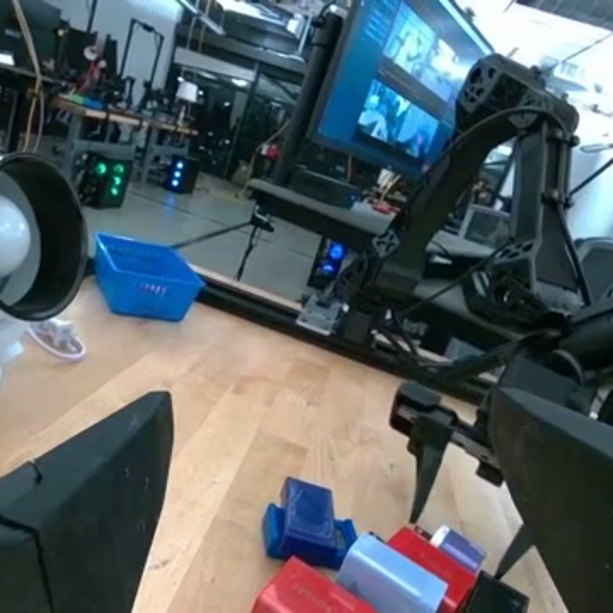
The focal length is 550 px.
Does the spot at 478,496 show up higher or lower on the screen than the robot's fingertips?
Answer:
lower
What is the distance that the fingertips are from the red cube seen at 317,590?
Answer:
~22.8 cm
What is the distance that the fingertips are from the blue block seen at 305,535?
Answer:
~25.4 cm
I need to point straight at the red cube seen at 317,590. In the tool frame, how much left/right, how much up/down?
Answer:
1.1 cm to the right and 18.6 cm down
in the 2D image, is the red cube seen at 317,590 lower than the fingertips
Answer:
yes
